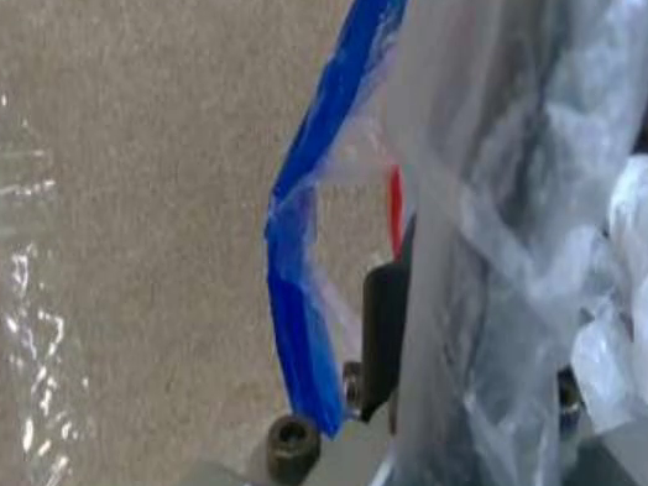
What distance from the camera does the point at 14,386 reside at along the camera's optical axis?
0.404 m

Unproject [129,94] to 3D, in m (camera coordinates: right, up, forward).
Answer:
(-0.129, 0.075, 0.419)

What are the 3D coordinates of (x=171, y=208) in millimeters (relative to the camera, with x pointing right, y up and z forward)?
(-103, 18, 423)

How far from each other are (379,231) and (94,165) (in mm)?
199

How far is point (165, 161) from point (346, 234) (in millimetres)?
132

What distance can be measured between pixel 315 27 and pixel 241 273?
5.70 inches

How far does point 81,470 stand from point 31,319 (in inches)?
3.17

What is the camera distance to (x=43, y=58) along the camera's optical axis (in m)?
0.409

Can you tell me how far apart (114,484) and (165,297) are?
0.099m

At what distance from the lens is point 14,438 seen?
0.404 meters

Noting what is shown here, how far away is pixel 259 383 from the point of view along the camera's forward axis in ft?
1.425

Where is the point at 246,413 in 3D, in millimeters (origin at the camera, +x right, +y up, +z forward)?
(-53, -91, 433)

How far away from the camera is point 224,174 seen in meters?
0.431

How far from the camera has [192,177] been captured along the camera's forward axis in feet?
1.399

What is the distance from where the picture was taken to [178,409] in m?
0.424

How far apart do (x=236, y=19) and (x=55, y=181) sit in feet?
0.477

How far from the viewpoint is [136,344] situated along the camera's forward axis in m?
0.418

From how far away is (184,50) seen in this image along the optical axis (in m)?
0.427
